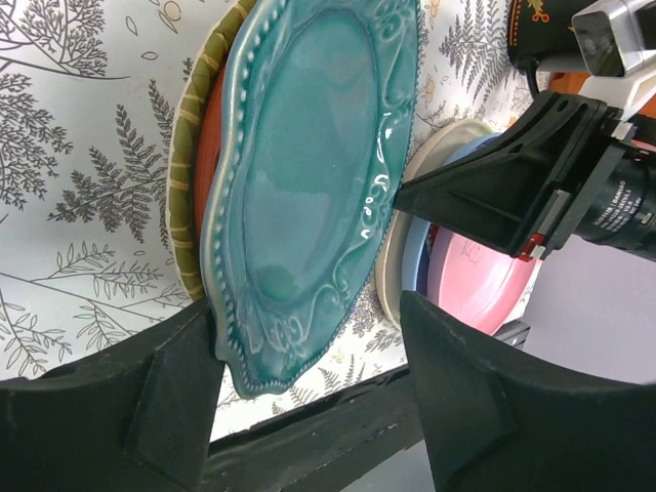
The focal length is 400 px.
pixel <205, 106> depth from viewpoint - 0.12 m
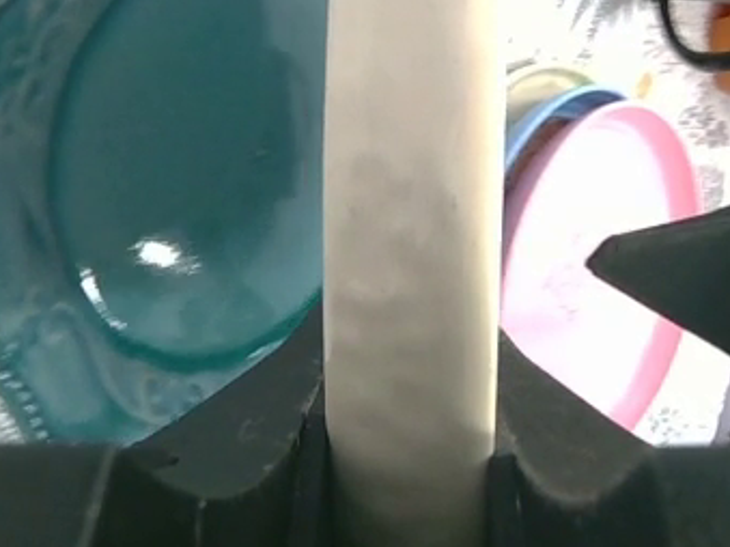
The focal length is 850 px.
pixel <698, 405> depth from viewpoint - 0.76 m
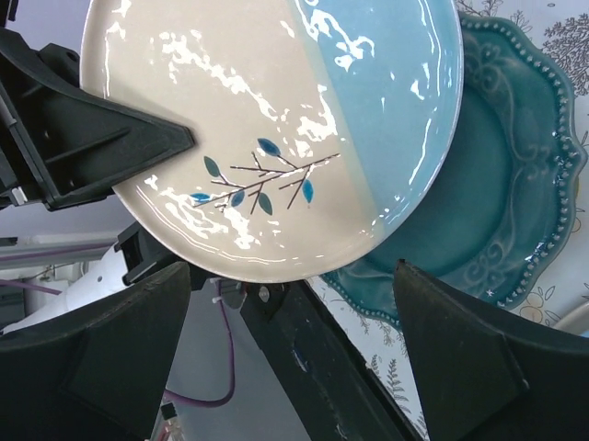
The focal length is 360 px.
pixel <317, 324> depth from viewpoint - 0.38 m
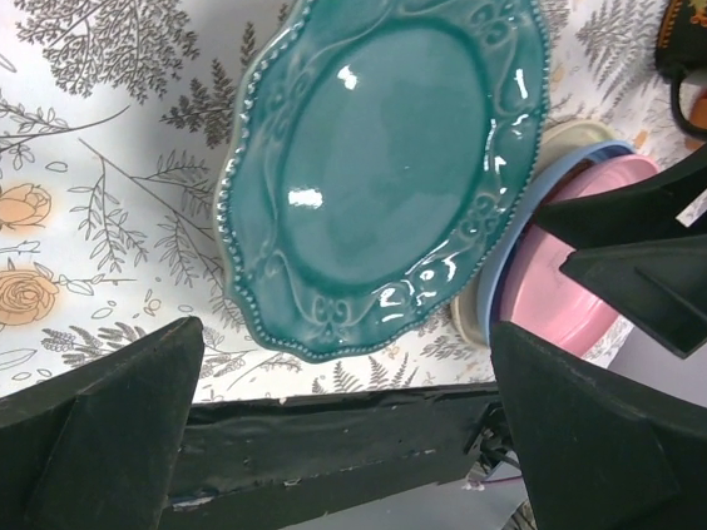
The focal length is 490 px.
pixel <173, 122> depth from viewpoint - 0.20 m
